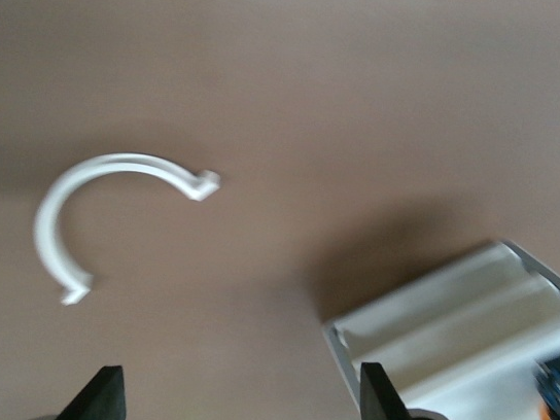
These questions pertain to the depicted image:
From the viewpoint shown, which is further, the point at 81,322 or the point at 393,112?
the point at 81,322

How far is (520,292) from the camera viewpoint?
0.468 metres

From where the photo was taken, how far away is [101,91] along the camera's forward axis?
12.98 inches

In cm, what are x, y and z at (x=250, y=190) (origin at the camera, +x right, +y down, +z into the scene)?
(-3.1, -1.9, 41.2)

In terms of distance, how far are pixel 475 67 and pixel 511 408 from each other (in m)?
0.385

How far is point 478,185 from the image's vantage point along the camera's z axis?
489 millimetres

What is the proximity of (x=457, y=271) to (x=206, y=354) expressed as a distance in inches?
13.72

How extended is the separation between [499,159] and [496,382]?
25.2 cm

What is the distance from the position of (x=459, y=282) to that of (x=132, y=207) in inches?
16.58

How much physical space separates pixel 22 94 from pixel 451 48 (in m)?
0.387

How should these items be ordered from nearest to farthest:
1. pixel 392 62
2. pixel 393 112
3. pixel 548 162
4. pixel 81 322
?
pixel 392 62
pixel 393 112
pixel 81 322
pixel 548 162

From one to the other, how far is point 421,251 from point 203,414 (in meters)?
0.389

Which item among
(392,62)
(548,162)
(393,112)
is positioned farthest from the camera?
(548,162)

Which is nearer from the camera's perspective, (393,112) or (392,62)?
(392,62)

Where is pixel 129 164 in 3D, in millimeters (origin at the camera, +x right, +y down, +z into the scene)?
(-135, -41, 354)

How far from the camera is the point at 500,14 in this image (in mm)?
389

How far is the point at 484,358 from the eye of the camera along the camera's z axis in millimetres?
447

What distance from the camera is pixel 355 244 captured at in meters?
0.484

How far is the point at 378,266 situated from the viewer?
51.2 centimetres

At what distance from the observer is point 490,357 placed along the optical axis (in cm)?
43.4

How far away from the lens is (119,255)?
0.410 metres

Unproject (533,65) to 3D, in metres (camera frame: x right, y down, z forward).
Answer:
(0.266, -0.151, 0.425)

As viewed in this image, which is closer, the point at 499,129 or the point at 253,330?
the point at 499,129
